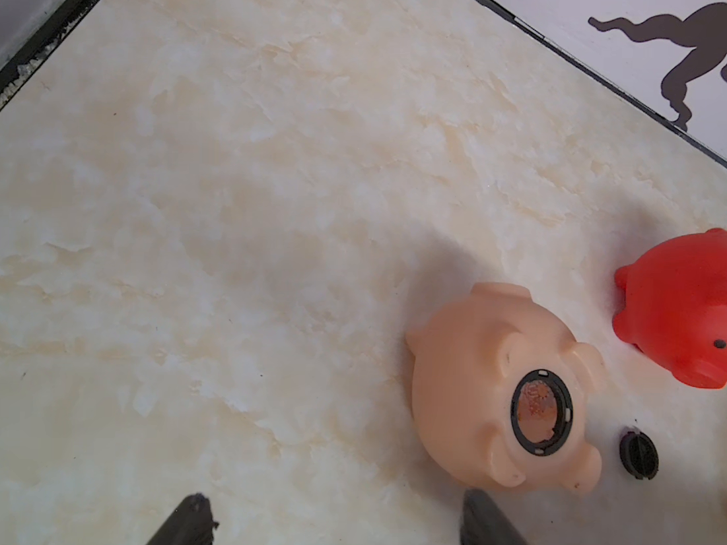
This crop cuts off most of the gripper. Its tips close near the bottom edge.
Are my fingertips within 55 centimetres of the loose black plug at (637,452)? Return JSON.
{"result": true}
